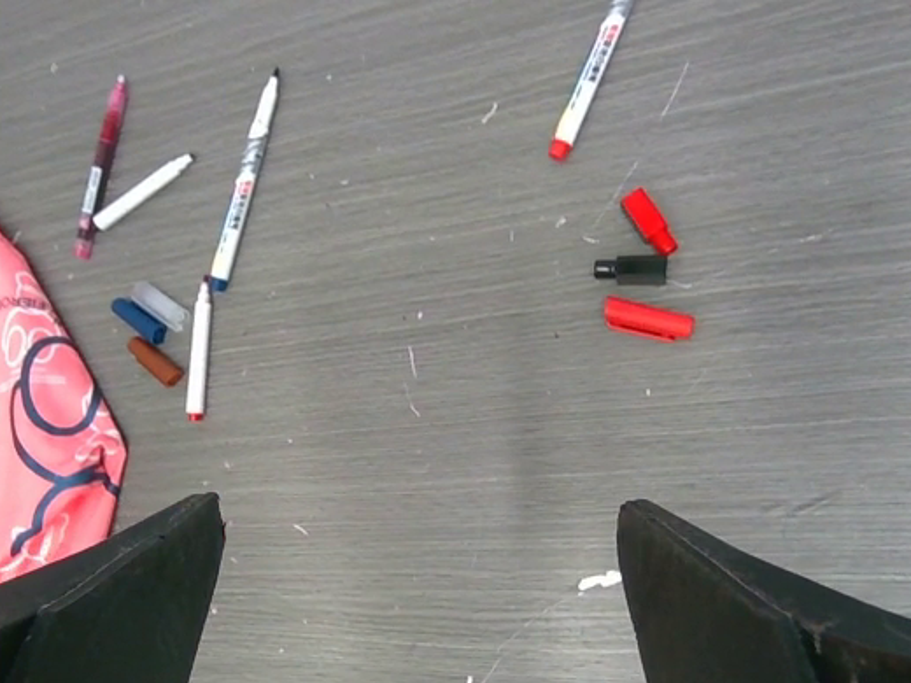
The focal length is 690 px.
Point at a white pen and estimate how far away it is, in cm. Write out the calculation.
Pixel: (258, 130)
Edges: (215, 290), (277, 69)
Span in the image = √((277 − 215)² + (290 − 69)²) = 230 px
Physical span ≈ 13.4 cm
Depth = focal length × physical span ÷ span in the image = 690 × 13.4 ÷ 230 = 40.2 cm
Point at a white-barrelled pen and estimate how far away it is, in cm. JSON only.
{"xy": [200, 323], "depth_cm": 40.9}
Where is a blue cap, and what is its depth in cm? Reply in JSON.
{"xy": [127, 310], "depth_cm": 42.6}
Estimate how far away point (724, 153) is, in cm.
32.2
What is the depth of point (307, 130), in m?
0.40
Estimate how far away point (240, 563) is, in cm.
40.2
